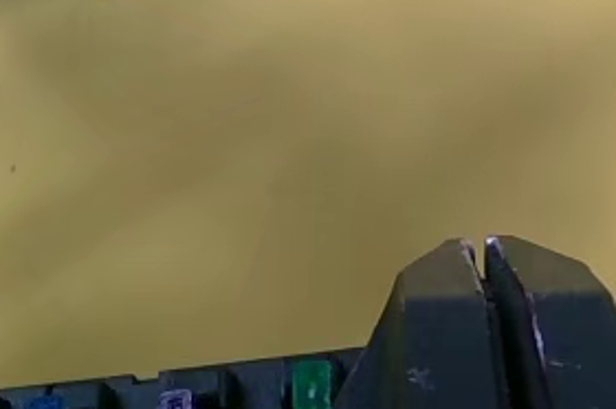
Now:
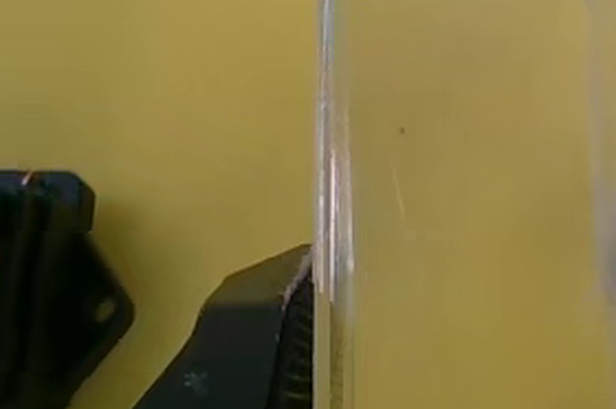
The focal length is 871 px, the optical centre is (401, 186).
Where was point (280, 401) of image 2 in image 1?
on the gripper
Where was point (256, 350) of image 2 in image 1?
on the gripper
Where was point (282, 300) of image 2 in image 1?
on the gripper
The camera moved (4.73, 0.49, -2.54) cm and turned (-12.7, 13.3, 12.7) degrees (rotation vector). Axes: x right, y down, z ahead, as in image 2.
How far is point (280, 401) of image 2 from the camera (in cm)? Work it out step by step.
Match in image 1: it moves with the camera, so can't triangulate
Estimated depth ≈ 6.8 cm
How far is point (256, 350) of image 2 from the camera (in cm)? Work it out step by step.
Match in image 1: it moves with the camera, so can't triangulate
Estimated depth ≈ 7.2 cm
